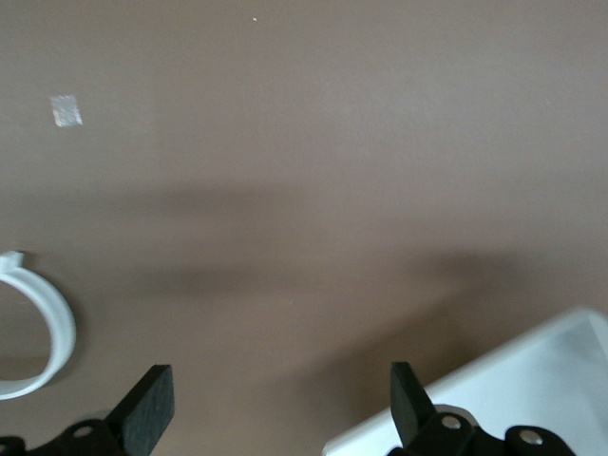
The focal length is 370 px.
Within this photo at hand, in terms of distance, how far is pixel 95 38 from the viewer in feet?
1.194

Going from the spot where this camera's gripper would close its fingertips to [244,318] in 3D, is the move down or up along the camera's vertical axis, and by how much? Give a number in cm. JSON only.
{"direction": "down", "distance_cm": 4.1}

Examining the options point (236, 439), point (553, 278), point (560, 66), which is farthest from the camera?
point (236, 439)

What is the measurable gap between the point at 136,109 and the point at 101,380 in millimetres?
328

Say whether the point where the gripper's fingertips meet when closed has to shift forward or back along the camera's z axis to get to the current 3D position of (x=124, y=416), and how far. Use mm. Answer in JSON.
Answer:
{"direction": "back", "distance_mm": 50}

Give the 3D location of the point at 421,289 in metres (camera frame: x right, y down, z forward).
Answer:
(0.137, 0.069, 0.441)

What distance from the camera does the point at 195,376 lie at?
0.456 metres

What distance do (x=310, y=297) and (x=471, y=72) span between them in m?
0.305

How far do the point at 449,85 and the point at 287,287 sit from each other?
285 millimetres

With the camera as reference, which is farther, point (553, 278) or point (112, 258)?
point (553, 278)

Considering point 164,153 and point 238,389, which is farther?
point 238,389

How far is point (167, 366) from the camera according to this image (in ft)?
0.488

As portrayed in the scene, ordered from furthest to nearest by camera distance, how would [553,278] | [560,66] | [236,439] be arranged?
[236,439]
[553,278]
[560,66]

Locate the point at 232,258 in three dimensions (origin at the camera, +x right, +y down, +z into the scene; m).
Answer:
(-0.086, 0.031, 0.423)

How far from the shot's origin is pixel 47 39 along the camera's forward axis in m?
0.362

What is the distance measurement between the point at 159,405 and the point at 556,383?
422 mm

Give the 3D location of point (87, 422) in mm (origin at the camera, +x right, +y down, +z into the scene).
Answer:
(-64, 55, 106)

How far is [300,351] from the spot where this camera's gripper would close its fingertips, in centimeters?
30.2

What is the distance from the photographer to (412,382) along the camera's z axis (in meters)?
0.129

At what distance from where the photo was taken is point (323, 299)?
43.9cm

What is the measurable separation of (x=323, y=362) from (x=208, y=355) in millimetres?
142

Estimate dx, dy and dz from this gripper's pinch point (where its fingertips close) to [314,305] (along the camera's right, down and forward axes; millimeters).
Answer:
(20, 25, 276)

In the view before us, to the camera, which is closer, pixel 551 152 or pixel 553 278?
pixel 551 152

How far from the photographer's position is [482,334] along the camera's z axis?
45.9 cm

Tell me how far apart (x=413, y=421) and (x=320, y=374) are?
368 millimetres

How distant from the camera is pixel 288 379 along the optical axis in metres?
0.462

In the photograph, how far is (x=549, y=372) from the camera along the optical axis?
1.283ft
